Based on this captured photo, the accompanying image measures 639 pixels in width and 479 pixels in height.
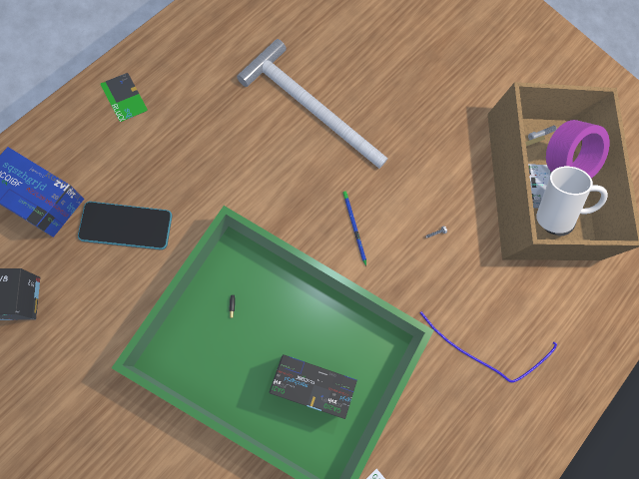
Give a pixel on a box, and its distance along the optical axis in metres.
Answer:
(313,386), 0.819 metres

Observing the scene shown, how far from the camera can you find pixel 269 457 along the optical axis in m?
0.793

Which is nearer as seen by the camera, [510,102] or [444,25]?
[510,102]

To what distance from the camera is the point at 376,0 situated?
1106 millimetres

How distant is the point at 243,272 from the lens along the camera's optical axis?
931 millimetres

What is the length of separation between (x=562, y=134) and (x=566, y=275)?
0.871ft

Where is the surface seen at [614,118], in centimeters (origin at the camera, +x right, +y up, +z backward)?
(54.1, 22.2, -96.2)

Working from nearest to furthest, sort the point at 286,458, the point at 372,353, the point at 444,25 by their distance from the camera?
the point at 286,458 → the point at 372,353 → the point at 444,25

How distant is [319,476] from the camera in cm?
86.0

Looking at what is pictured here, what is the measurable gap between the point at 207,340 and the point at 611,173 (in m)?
0.785

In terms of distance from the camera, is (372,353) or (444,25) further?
(444,25)

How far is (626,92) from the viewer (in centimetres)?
111.3

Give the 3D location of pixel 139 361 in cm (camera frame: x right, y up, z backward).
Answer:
(-29.1, -19.8, -87.8)

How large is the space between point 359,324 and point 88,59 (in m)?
1.544

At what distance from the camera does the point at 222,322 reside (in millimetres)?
906

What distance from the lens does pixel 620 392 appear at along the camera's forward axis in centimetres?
93.7

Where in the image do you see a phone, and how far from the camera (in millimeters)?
[125, 226], 926 millimeters

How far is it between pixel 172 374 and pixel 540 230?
715 millimetres

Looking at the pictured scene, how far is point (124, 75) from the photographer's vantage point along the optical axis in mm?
1005
